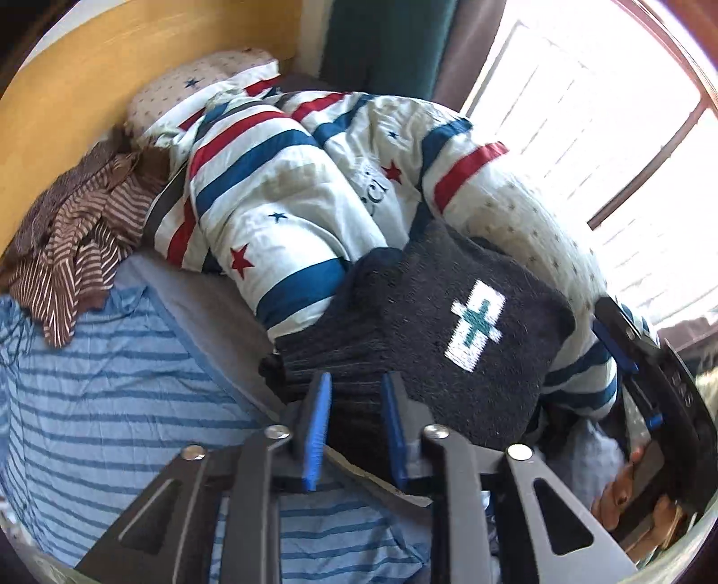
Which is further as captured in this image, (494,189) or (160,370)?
(160,370)

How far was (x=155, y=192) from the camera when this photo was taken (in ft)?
1.126

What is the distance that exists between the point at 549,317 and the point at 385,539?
358 mm

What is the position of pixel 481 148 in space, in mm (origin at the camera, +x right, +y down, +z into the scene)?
(135, -170, 243)

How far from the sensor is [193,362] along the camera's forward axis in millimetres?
338

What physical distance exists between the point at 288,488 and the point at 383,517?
13.63 inches

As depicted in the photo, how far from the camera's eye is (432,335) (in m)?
0.176

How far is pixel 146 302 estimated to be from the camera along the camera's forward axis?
1.153ft

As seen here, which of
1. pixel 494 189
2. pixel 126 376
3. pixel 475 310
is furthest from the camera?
pixel 126 376

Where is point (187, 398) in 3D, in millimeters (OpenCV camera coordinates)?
(-235, 130, 316)

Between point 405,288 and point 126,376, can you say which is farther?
point 126,376

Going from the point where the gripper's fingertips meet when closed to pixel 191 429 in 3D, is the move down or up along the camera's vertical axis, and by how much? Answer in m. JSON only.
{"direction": "down", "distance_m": 0.136}

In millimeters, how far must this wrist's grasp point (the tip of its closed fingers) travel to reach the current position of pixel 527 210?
226

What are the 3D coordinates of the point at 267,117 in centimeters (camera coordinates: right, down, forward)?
(-11.3, -23.7, 27.8)

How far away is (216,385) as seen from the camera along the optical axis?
33.2cm

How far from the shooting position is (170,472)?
54 mm

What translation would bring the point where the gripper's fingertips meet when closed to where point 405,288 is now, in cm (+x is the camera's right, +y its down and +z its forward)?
(3.3, -4.6, 5.3)

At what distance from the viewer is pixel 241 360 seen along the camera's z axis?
35.2 cm

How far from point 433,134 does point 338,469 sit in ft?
1.406

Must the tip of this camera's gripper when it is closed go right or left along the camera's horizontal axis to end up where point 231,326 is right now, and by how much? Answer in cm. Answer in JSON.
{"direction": "left", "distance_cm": 18.0}

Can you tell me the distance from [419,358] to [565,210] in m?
0.226

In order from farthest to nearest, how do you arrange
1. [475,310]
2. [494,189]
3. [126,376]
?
1. [126,376]
2. [494,189]
3. [475,310]

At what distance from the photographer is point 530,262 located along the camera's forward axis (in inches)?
8.64

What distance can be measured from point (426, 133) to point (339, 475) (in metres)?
0.439

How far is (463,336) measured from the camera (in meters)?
0.177

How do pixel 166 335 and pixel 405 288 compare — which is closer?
pixel 405 288

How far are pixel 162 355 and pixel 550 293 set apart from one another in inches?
18.40
